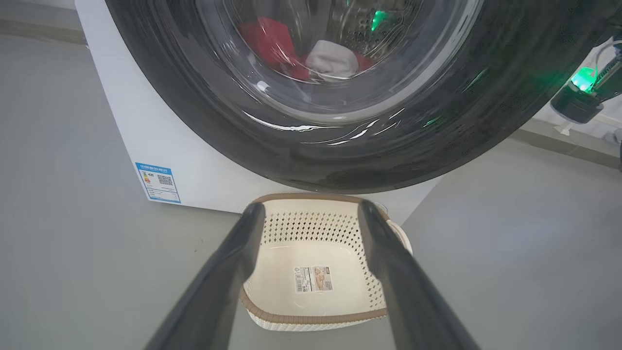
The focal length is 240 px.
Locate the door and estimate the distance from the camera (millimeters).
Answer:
(194, 122), 333 millimeters

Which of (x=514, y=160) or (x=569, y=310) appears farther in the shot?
(x=514, y=160)

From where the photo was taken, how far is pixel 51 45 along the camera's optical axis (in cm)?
80.0

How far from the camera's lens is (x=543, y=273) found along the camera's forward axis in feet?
1.999

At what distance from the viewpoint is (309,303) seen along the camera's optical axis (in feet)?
1.452

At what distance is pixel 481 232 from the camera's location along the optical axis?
68.0 centimetres

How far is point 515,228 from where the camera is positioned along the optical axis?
2.343 ft

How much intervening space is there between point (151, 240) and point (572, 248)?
3.820 feet

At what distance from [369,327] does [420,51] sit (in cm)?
47.2

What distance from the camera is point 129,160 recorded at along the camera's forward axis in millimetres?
598

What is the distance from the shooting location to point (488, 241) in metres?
0.658

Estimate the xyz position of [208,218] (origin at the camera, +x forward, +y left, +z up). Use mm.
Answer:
(538, 232, -110)

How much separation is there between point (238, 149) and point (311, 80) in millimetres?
173

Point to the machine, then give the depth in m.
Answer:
(112, 96), 0.354 m

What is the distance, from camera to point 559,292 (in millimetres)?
576

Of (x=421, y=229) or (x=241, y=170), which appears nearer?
(x=241, y=170)

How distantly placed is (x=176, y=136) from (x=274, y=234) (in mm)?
269

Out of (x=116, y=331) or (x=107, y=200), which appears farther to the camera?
(x=107, y=200)

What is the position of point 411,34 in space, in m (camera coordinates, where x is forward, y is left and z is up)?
(0.316, -0.138, 0.184)
